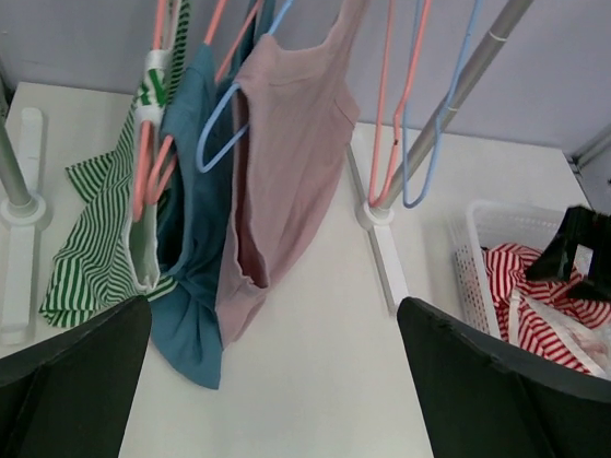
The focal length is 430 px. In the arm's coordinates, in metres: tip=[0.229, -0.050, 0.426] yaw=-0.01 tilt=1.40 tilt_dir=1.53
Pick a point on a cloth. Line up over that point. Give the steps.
Cloth: pixel (297, 104)
Spot straight below the gripper: (200, 439)
Gap right in the picture ≈ 0.038 m
Gap up in the picture ≈ 0.240 m
Picture right, in the arm's axes = (cos(yaw), sin(yaw)) = (cos(-0.01), sin(-0.01)) = (1.000, -0.010)
Picture up, in the arm's axes = (-sin(yaw), cos(yaw)) = (0.010, 1.000)
Move = gap right × picture right + gap up × picture up = 0.038 × (1.000, -0.010) + 0.240 × (0.010, 1.000) = (0.040, 0.240) m
Target = tip + move = (0.229, -0.050) + (0.040, 0.240) = (0.269, 0.190) m
Length of the move = √(0.040² + 0.240²) = 0.243 m
Lined up to begin with (within 0.02 m)? 0.243 ≥ 0.02, so no
